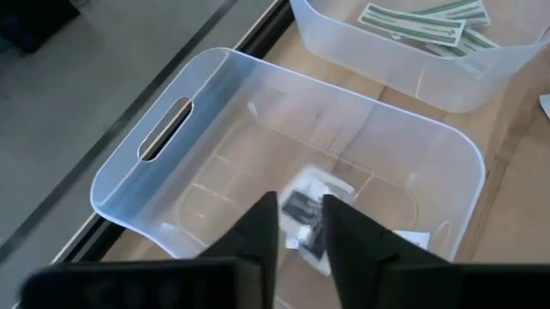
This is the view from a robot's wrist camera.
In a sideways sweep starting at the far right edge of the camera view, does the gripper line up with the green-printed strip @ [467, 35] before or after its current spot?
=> Before.
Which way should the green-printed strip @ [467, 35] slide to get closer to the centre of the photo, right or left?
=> Left.
